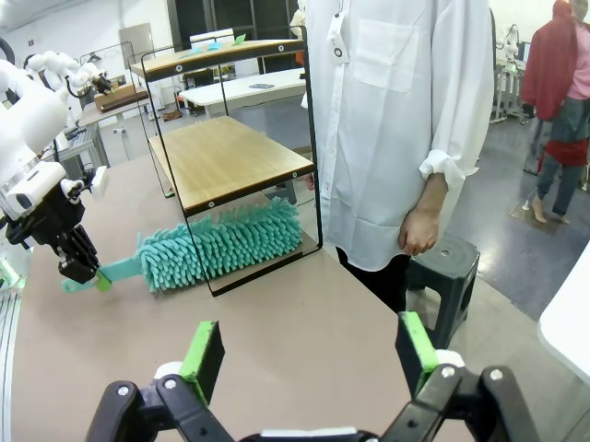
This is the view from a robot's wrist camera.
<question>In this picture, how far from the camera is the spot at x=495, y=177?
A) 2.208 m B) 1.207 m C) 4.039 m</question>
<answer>A</answer>
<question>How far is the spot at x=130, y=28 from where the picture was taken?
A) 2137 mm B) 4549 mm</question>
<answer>B</answer>
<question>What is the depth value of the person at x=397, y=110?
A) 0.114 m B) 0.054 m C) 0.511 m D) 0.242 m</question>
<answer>C</answer>
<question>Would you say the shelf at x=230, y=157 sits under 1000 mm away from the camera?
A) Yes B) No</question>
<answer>A</answer>
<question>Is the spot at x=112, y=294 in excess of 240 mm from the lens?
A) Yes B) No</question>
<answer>A</answer>
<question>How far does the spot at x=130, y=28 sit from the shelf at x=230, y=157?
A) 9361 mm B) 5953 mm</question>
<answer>B</answer>
